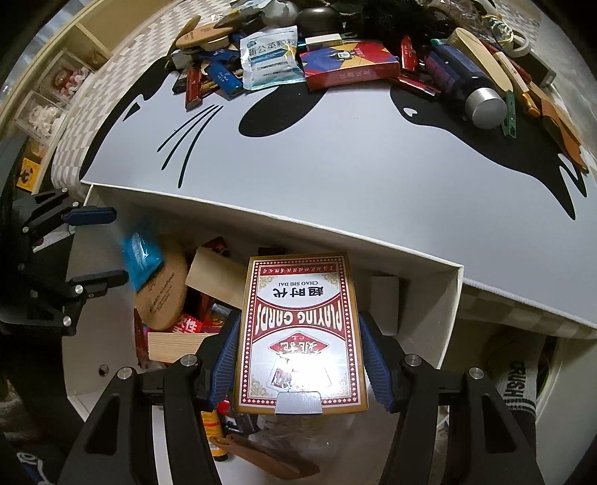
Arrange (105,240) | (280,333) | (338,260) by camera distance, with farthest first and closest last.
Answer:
(105,240) > (338,260) > (280,333)

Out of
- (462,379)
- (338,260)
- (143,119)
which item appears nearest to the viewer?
(462,379)

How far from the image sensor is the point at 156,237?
7.75 inches

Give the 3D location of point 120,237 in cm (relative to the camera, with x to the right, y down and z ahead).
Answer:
(-20.8, -2.2, 20.7)

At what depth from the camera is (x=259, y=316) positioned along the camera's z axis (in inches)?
4.35

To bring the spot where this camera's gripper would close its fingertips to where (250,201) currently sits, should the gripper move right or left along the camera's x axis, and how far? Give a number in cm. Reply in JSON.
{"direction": "left", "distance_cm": 3.8}

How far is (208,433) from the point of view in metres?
0.168

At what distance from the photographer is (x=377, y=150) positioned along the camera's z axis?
5.88 inches

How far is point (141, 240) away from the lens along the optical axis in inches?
7.77

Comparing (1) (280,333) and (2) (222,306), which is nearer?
(1) (280,333)

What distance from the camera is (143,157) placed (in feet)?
0.666

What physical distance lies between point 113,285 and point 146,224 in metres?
0.084

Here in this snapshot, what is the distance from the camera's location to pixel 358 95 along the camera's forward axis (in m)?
0.164

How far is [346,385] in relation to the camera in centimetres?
8.5

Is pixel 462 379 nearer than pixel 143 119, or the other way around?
pixel 462 379

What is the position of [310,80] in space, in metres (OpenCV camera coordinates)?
(0.009, -0.159, 0.162)

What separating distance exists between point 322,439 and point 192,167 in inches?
10.79

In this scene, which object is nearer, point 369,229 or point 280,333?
point 280,333

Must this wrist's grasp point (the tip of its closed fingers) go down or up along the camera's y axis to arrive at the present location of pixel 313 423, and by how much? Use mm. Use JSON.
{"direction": "down", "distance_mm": 105}

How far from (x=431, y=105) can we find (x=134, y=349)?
1.498ft

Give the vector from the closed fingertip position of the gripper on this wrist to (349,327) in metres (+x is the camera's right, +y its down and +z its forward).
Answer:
(0.022, -0.004, -0.026)

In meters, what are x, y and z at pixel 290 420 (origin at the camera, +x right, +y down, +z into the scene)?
(-0.009, 0.137, 0.158)

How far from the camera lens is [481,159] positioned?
0.428 ft

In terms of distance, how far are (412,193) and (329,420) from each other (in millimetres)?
192

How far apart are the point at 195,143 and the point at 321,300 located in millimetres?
186

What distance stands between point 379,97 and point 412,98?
32 millimetres

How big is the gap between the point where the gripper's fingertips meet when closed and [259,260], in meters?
0.043
